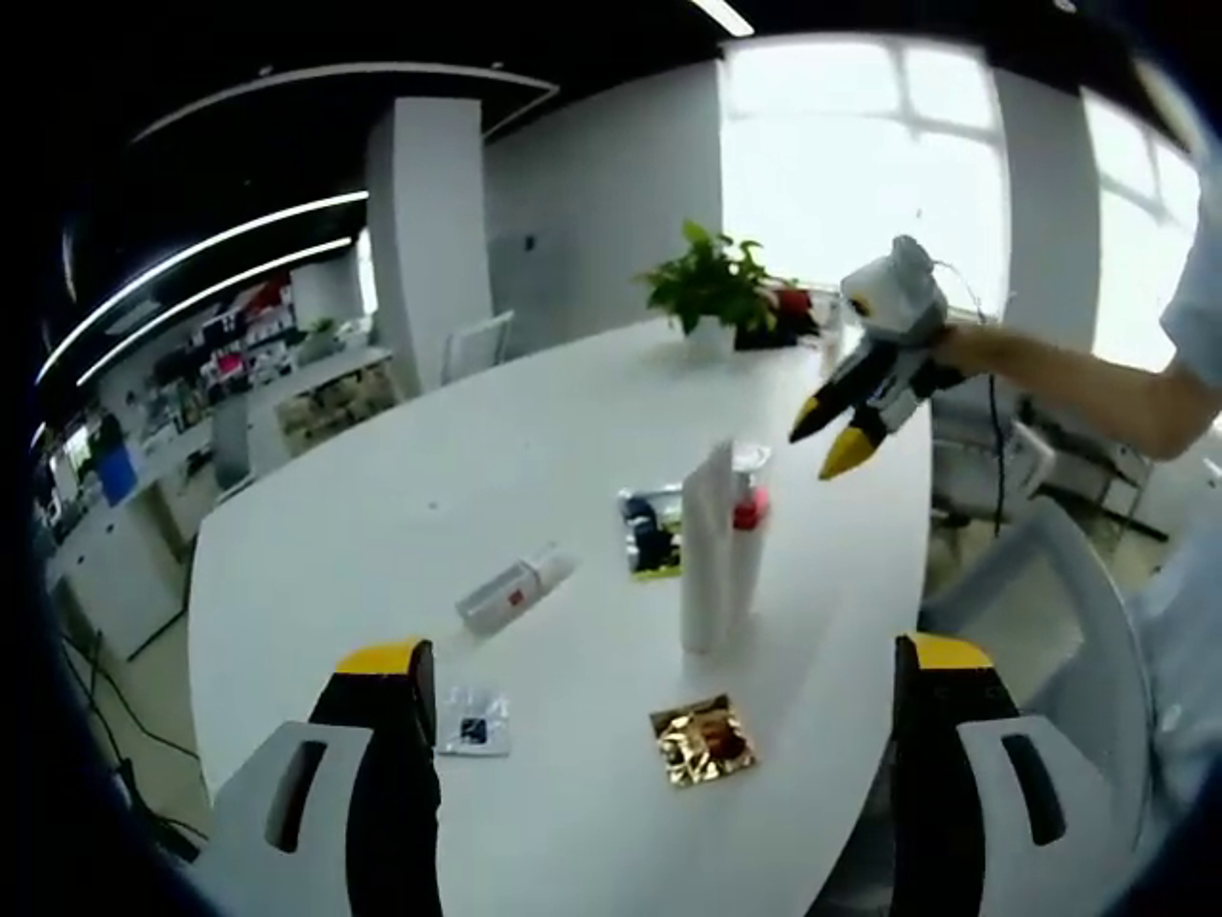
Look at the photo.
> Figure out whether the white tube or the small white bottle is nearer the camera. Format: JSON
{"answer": "white tube"}
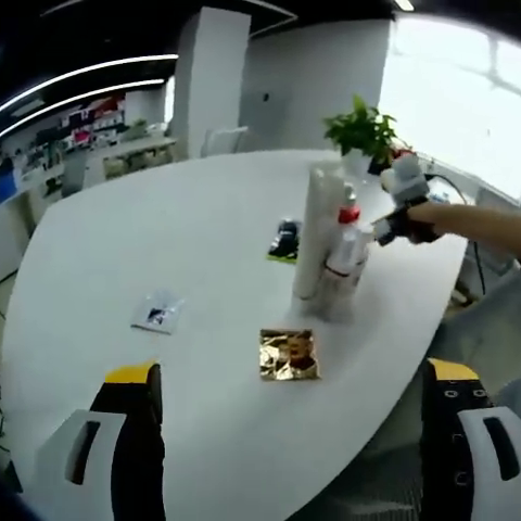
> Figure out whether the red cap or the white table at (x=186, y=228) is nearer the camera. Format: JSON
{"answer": "red cap"}
